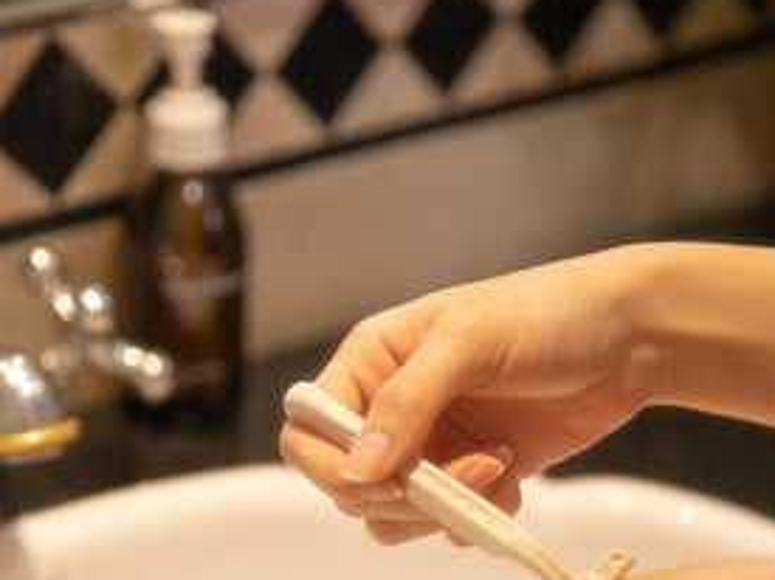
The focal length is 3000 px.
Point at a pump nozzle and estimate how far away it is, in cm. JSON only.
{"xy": [187, 94], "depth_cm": 136.4}
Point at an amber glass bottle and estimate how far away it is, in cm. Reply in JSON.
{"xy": [187, 232], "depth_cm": 140.0}
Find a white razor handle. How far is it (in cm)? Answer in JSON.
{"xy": [435, 491], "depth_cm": 107.1}
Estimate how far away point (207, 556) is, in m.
1.389
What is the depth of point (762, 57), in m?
1.734
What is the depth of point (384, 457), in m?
1.066
